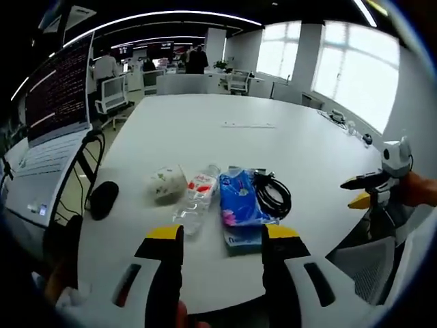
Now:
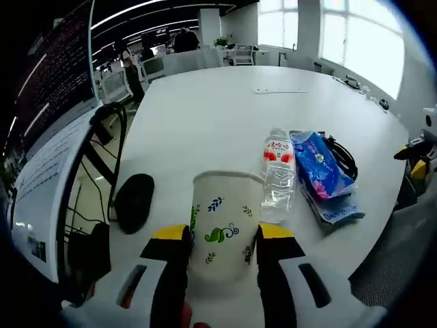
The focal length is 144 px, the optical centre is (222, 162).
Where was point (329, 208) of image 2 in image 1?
[239, 234]
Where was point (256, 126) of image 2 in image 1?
[205, 158]
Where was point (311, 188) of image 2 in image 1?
[222, 215]
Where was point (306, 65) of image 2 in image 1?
[296, 98]
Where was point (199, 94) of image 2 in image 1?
[174, 122]
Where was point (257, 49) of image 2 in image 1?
[253, 76]
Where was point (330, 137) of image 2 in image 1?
[271, 174]
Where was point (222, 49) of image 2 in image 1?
[220, 72]
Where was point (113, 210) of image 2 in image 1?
[88, 202]
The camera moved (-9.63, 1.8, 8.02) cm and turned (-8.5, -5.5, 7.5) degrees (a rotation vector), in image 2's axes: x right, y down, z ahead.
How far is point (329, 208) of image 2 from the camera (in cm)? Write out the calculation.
Match in image 1: (239, 234)
Lens distortion: too large to triangulate
Depth by eye ≈ 16.8 cm
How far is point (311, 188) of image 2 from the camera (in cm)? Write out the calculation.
Match in image 1: (222, 215)
Lens distortion: too large to triangulate
Depth by eye ≈ 18.5 cm
